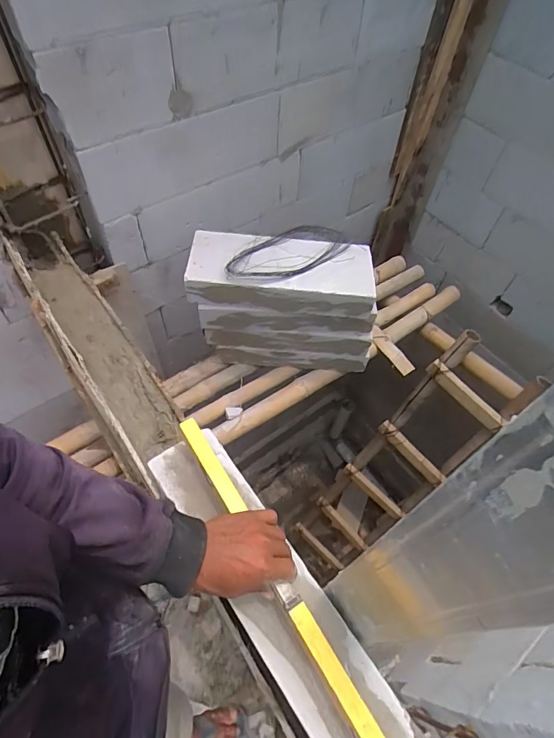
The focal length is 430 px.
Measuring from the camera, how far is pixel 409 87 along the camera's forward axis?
5.321ft

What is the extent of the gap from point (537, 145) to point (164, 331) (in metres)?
1.561

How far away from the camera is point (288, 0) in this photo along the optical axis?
3.565ft

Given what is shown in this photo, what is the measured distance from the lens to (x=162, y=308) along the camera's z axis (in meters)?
1.558

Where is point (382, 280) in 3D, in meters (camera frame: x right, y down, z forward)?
(0.461, -0.389, 1.873)

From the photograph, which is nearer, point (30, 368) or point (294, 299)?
point (294, 299)

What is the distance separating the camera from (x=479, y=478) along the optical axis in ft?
0.617

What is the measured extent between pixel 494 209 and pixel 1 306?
6.096ft

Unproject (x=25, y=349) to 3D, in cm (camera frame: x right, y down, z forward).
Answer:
(-77.9, -6.0, 132.6)

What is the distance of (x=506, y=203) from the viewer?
5.778ft

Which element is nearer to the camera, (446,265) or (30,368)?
(30,368)

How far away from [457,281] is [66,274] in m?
1.686

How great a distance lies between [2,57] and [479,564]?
1307 millimetres

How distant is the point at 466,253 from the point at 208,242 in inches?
49.96

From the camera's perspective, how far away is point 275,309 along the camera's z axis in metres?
1.257

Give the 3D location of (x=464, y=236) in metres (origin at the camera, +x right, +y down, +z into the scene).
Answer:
(0.846, -0.598, 1.934)

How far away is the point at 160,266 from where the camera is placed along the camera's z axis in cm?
140.6

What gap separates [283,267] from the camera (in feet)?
3.919

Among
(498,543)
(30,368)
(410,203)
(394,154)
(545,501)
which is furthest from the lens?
(410,203)

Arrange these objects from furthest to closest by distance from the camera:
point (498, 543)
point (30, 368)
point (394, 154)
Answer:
point (394, 154), point (30, 368), point (498, 543)

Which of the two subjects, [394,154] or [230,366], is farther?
[394,154]

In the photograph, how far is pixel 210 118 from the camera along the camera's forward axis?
121.0 cm

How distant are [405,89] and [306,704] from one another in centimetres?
190.2
